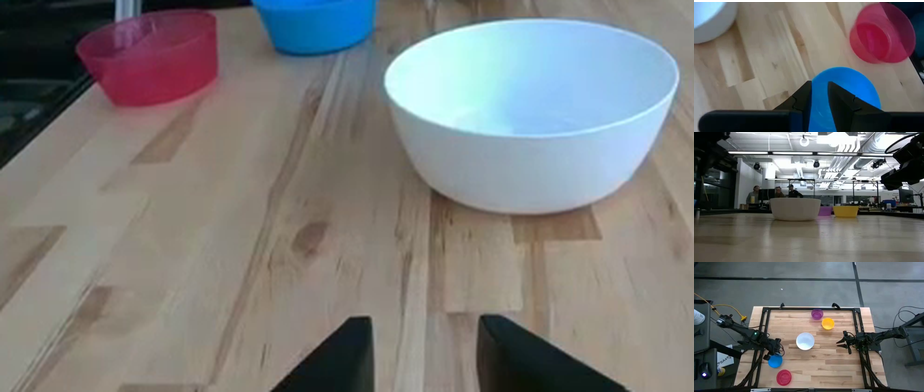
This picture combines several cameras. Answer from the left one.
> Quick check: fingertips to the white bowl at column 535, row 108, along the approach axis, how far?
30.6 centimeters
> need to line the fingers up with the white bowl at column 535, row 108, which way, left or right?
Right
